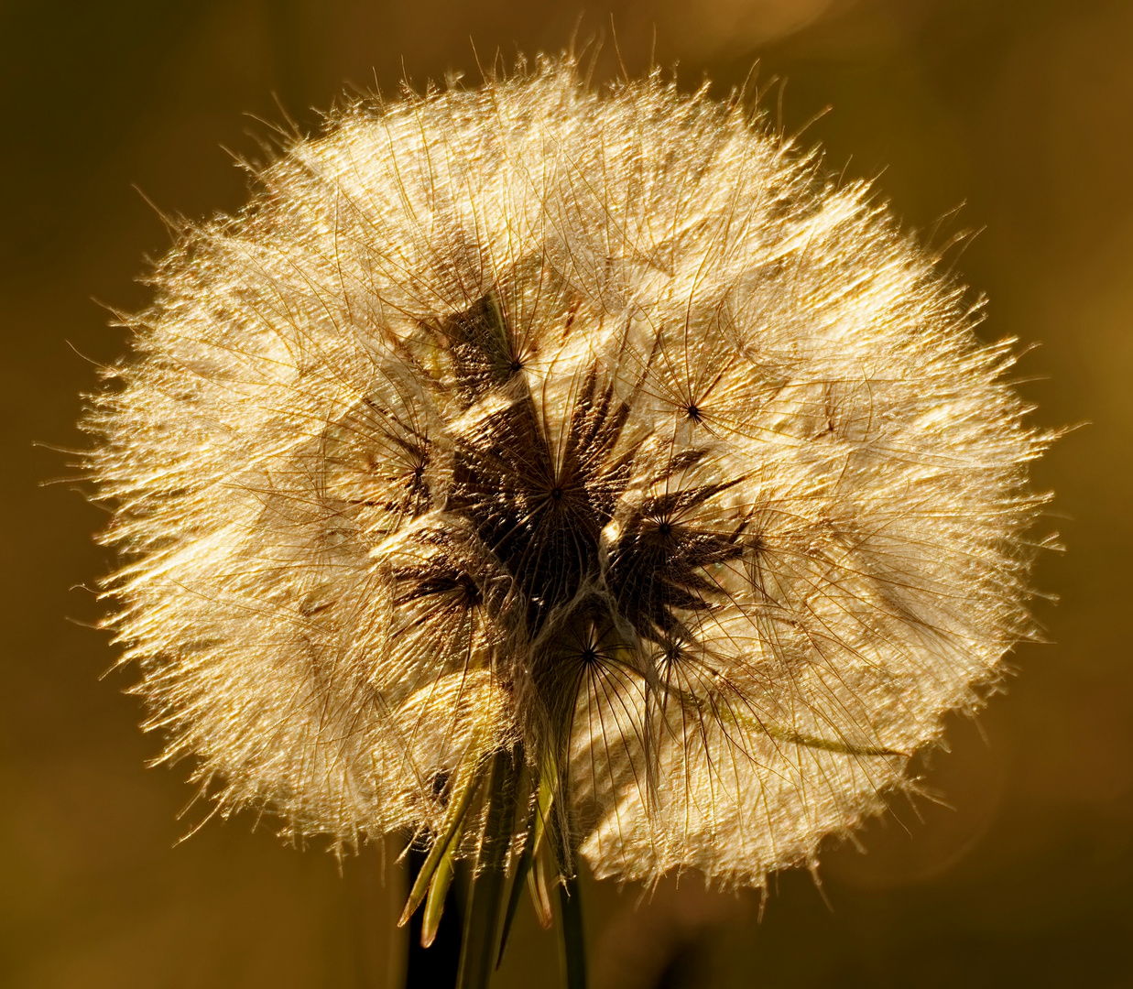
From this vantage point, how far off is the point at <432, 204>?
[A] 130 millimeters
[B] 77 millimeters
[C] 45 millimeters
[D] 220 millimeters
[A]
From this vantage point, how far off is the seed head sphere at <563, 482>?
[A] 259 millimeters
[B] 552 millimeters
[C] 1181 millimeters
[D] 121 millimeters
[D]
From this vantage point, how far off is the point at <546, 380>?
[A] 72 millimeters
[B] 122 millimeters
[B]
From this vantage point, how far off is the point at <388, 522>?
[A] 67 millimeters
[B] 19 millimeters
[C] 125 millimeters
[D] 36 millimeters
[C]
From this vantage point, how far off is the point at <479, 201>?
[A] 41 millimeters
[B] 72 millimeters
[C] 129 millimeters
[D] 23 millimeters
[C]
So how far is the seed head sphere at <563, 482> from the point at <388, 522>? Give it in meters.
0.015 meters
